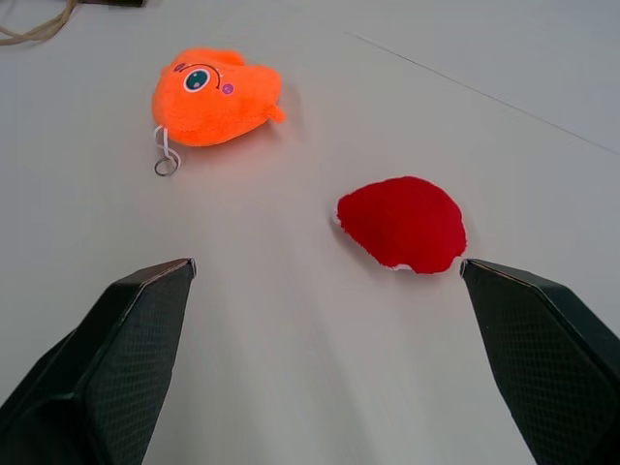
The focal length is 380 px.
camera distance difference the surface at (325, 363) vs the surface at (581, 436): 6.1 inches
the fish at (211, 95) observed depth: 10.2 inches
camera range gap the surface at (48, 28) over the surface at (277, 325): 5.6 inches
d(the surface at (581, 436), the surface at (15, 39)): 19.5 inches
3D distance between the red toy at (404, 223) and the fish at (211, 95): 6.1 inches
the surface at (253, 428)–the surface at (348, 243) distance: 5.0 inches
